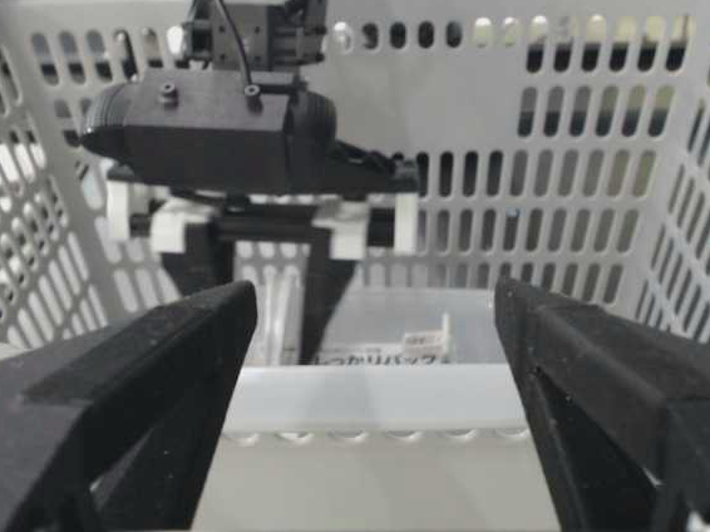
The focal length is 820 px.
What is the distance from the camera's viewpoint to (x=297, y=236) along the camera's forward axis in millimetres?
371

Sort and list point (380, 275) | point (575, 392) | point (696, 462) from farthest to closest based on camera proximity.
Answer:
point (380, 275), point (575, 392), point (696, 462)

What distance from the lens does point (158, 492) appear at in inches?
4.67

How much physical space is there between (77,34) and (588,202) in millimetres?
312

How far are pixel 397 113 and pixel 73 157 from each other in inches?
7.82

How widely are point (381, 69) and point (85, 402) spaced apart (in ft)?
1.253

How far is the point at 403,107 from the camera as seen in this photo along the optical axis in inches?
18.11

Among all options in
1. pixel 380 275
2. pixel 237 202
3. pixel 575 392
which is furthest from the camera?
pixel 380 275

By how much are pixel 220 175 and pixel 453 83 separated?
0.585 feet

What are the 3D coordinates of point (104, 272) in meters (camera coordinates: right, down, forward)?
(-0.163, 0.005, 0.532)

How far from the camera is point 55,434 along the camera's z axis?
8.1 cm

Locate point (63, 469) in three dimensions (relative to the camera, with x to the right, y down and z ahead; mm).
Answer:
(-29, 20, 80)

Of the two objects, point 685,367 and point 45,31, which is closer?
point 685,367

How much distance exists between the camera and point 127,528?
0.112 m

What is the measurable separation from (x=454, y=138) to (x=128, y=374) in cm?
39.6

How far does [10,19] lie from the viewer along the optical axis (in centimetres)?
43.4

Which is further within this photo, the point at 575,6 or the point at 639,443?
the point at 575,6

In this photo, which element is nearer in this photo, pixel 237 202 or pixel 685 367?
pixel 685 367

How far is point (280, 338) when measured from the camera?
1.630 feet

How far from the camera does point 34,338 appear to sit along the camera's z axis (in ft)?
1.541

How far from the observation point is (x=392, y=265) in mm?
531

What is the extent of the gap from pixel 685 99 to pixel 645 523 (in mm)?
390

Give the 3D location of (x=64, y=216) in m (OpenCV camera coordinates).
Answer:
(-0.181, -0.031, 0.510)
